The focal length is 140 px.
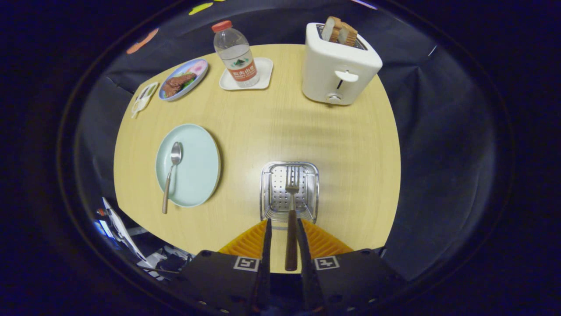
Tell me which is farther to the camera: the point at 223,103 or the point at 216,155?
the point at 223,103

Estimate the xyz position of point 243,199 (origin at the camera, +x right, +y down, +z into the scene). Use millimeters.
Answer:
(-82, 88, 265)

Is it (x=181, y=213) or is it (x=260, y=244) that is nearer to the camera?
(x=260, y=244)

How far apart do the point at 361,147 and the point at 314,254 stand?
27.5 centimetres

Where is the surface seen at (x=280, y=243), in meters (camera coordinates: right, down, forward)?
(-0.008, 0.201, 0.248)

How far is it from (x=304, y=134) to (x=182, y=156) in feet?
0.95

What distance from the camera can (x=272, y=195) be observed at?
25.6cm

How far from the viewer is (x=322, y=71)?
0.17 m

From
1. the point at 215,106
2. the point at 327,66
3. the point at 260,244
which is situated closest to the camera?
the point at 260,244

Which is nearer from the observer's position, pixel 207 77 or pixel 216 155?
pixel 216 155

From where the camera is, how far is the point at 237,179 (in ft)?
0.89

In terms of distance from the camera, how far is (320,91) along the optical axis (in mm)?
238

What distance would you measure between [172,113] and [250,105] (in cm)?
26.0

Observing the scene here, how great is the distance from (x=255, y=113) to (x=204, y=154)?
0.15 meters

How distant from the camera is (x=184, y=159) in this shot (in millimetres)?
271

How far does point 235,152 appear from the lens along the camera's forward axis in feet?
0.92

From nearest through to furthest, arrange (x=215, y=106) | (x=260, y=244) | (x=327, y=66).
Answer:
(x=260, y=244) < (x=327, y=66) < (x=215, y=106)

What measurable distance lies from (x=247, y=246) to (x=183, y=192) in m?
0.28

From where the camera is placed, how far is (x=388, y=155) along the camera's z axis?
0.27m

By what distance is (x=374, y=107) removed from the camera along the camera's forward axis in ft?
0.94

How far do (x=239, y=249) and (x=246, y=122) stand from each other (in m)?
0.28

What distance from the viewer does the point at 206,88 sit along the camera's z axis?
11.93 inches

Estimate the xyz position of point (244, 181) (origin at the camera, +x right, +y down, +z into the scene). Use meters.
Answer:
(-0.079, 0.046, 0.270)
